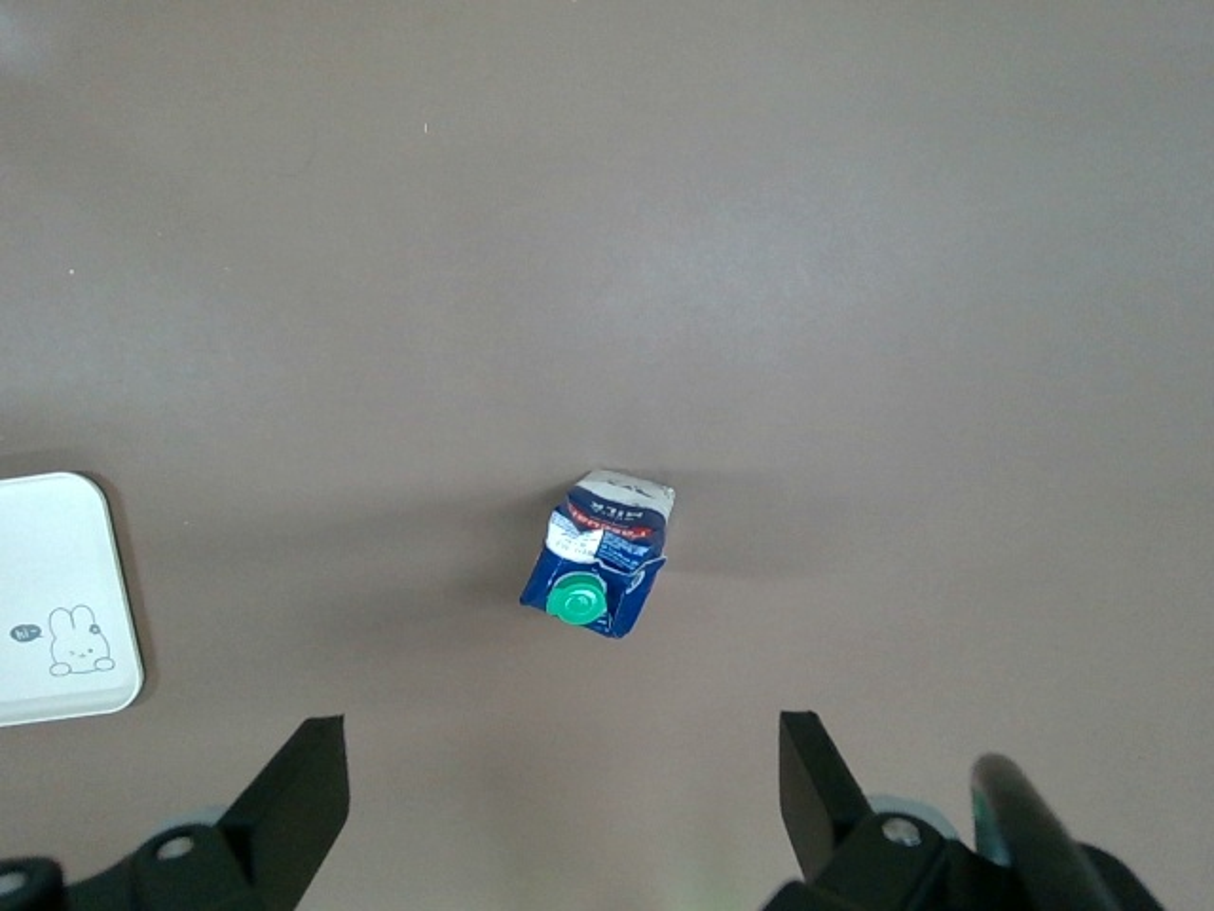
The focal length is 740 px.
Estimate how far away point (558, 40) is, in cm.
58.0
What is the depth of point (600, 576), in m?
0.433
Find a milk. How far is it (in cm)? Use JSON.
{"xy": [602, 555], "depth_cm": 43.1}
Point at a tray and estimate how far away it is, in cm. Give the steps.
Location: (57, 572)
Edge pixels: (73, 473), (73, 718)
Apparent size = 718 - 473 = 245 px
Physical size ≈ 22.8 cm
Depth = focal length · physical size / apparent size = 740 · 22.8 / 245 = 68.9 cm
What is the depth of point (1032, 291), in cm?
59.7
